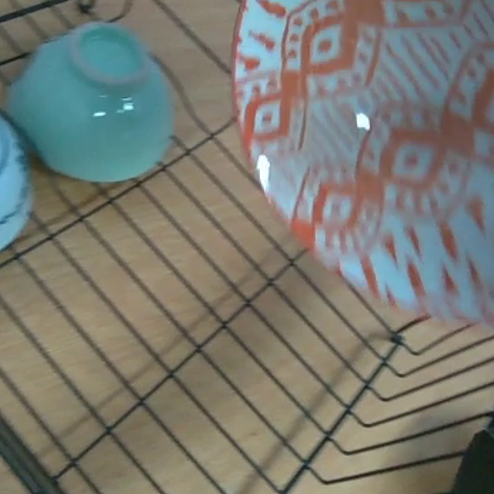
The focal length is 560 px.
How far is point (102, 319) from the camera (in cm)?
36.1
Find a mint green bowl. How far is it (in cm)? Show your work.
Pixel: (90, 100)
Edges: (47, 42), (144, 171)
Size in the image = √((144 − 47)² + (171 − 42)²) = 161 px
Real size ≈ 10.6 cm
Distance from the camera = focal length × real size ÷ size in the image = 560 × 10.6 ÷ 161 = 36.9 cm
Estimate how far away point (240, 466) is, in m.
0.35
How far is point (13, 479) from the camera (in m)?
0.30
